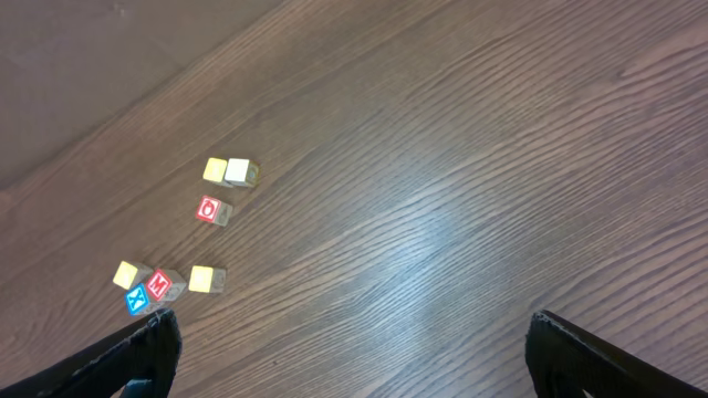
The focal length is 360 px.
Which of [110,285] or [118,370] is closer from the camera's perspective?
[118,370]

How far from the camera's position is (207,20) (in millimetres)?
532

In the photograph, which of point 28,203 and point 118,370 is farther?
point 28,203

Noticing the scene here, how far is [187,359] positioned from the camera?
451mm

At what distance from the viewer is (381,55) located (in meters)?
0.488

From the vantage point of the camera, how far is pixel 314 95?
19.68 inches

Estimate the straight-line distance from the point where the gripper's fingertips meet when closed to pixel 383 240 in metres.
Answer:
0.332

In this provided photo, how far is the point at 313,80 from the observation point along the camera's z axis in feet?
1.663

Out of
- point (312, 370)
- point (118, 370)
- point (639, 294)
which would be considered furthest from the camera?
point (312, 370)

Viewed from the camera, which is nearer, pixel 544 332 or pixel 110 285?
pixel 544 332

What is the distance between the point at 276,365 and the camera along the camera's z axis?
1.380ft

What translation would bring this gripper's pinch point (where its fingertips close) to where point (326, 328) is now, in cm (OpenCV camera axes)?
(-2.7, 11.8, 32.1)

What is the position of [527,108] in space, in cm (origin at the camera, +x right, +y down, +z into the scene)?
(20.7, -10.4, 41.8)

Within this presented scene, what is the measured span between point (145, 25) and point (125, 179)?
228 mm

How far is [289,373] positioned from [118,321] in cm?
26.3

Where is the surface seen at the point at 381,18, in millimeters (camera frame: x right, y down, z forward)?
(43, -253, 504)

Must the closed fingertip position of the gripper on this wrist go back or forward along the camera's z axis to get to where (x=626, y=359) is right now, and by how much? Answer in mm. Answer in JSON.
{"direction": "back", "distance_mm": 29}

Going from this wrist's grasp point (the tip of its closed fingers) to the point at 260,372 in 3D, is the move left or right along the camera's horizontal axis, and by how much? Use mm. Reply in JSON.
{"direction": "left", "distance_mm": 107}

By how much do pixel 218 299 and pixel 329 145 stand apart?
24.6 cm

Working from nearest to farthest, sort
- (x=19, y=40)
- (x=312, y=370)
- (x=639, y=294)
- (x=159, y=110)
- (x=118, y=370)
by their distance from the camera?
1. (x=118, y=370)
2. (x=639, y=294)
3. (x=312, y=370)
4. (x=19, y=40)
5. (x=159, y=110)

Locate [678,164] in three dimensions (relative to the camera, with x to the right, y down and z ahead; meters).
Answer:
(0.336, -0.034, 0.364)

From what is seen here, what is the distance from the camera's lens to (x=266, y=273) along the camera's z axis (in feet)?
1.485

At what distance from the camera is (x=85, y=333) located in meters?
0.501

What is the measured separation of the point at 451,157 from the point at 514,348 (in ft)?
0.712

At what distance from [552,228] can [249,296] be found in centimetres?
36.1

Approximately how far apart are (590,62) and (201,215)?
50.6cm

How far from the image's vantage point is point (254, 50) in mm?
549
